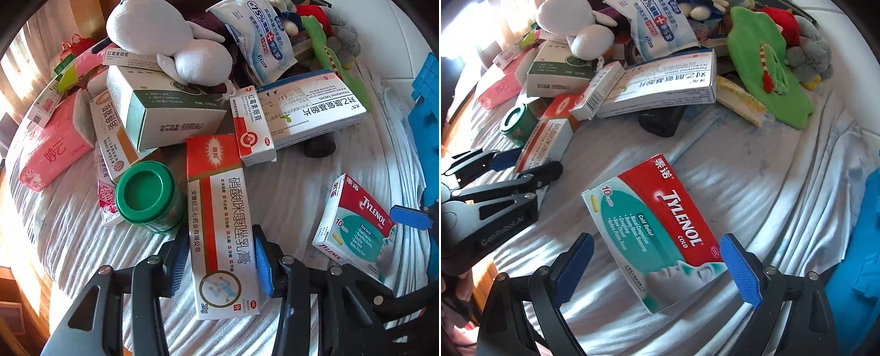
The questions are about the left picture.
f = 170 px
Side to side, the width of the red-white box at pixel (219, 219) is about 4.1 centimetres.
